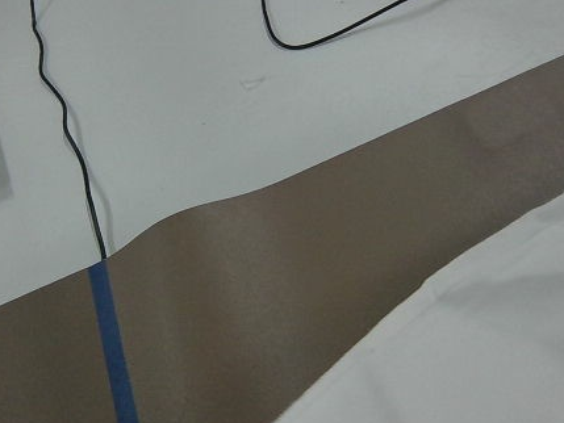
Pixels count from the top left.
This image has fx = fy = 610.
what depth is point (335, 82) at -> Approximately 476 millimetres.
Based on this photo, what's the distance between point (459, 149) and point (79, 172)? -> Approximately 316 millimetres.
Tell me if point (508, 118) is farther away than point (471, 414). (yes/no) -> Yes.
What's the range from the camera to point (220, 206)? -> Approximately 313 millimetres.
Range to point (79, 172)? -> Approximately 492 millimetres.
